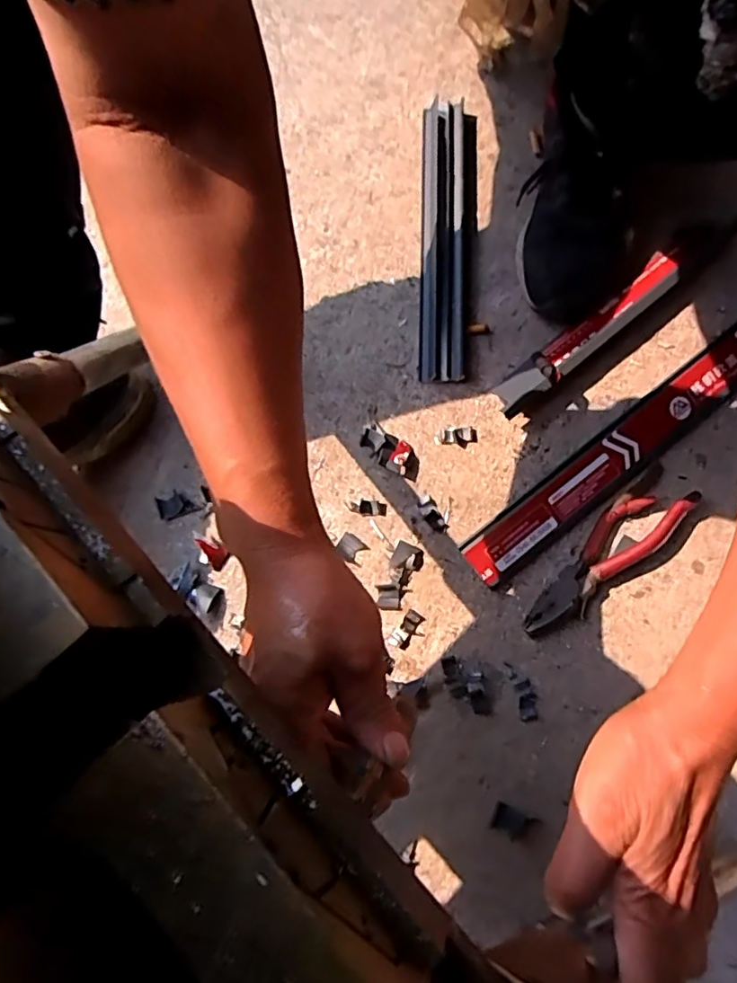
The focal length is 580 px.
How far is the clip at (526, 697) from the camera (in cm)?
51.8
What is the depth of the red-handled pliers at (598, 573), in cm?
53.0
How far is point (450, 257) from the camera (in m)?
0.601
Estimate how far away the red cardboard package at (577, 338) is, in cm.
57.6
